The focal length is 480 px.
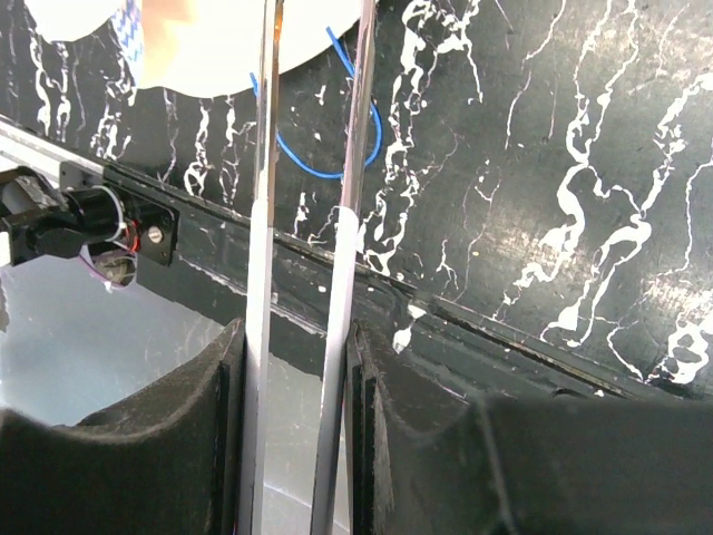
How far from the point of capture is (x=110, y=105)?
52.6 cm

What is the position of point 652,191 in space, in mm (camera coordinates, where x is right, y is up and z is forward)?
(194, 50, 329)

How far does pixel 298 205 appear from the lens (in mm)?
450

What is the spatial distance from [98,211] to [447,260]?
375 mm

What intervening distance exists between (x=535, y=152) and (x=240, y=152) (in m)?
0.266

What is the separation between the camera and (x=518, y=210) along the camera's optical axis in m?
0.368

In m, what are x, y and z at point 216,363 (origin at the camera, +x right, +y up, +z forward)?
(-0.029, -0.020, 0.100)

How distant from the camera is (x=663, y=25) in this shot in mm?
306

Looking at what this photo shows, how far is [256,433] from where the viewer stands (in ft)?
0.396

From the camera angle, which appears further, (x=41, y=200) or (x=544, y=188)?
(x=41, y=200)

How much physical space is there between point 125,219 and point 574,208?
46.1 cm

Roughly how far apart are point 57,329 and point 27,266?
0.336 feet

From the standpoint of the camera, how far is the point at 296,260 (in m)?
0.468

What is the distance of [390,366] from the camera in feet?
0.334

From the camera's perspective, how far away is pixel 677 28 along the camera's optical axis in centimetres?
30.3

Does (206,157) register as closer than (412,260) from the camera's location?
No

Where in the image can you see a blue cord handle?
(377, 122)

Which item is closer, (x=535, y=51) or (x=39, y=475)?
(x=39, y=475)
